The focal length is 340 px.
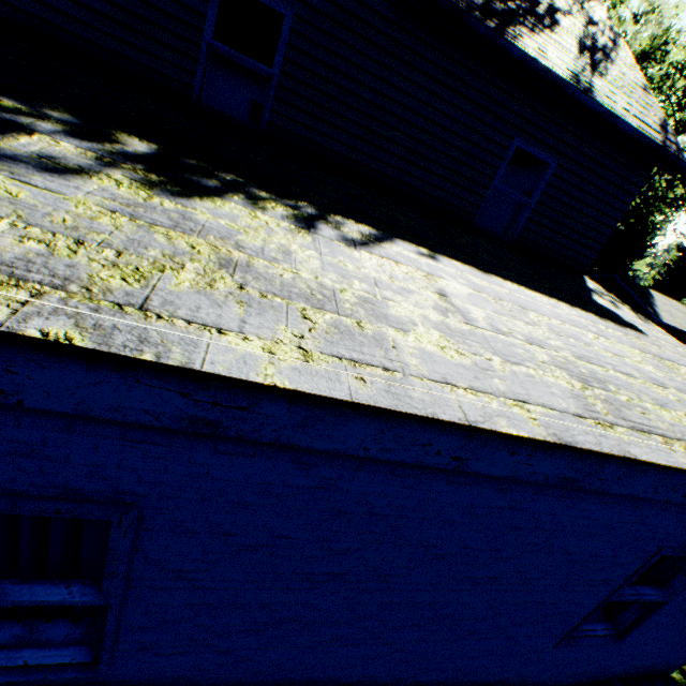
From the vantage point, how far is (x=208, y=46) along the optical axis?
15.4ft

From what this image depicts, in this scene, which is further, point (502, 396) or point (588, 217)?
point (588, 217)

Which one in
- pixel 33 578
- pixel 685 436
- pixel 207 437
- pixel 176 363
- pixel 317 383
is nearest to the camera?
pixel 176 363

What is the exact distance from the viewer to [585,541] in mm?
2594

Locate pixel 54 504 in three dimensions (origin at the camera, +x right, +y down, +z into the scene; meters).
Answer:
(-1.26, 0.70, 1.49)

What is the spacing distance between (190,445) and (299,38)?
5756 millimetres

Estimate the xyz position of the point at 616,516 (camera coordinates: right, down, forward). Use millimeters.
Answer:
(1999, 1264, 2504)

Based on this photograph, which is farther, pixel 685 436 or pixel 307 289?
pixel 685 436

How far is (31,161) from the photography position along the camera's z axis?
72.0 inches

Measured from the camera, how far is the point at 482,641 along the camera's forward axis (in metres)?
3.08

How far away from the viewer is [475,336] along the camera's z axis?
2.39 metres

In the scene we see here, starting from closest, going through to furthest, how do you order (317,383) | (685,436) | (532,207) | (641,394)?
(317,383) → (685,436) → (641,394) → (532,207)

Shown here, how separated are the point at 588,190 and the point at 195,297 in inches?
314

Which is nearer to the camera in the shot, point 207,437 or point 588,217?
point 207,437

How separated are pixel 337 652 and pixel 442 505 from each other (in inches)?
65.6

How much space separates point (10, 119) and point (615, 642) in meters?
7.05

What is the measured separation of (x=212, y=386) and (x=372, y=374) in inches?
26.6

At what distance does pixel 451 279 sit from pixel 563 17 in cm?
790

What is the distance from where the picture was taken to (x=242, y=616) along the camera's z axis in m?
2.18

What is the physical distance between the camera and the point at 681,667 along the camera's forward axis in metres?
4.99

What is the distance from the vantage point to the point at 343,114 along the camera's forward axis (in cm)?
531

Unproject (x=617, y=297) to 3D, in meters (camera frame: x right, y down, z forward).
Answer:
(24.61, -4.08, 30.70)

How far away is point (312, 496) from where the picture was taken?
70.8 inches
